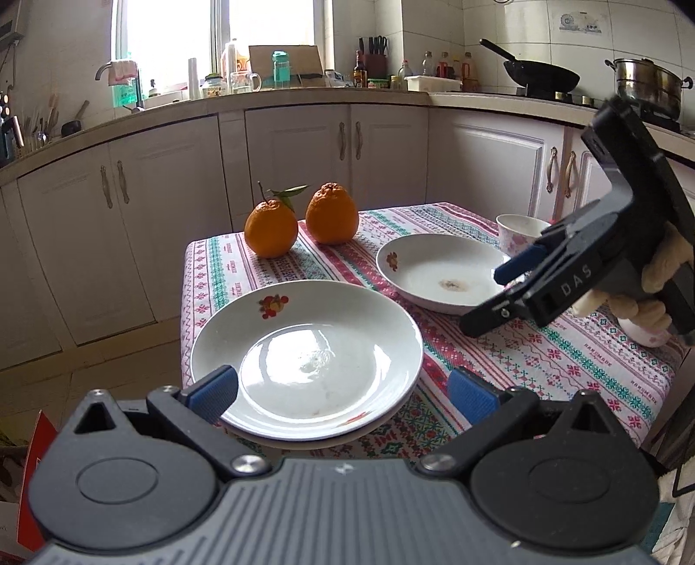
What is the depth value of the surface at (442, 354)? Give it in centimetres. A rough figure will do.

It's roughly 29 centimetres from the lens.

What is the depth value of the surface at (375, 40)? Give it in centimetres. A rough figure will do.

It's roughly 130 centimetres from the lens.

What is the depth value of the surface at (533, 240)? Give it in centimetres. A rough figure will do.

It's roughly 39 centimetres from the lens.

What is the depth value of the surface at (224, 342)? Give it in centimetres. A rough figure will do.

It's roughly 27 centimetres from the lens.

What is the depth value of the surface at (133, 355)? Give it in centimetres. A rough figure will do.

It's roughly 107 centimetres from the lens.

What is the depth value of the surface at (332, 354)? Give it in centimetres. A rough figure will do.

It's roughly 29 centimetres from the lens.

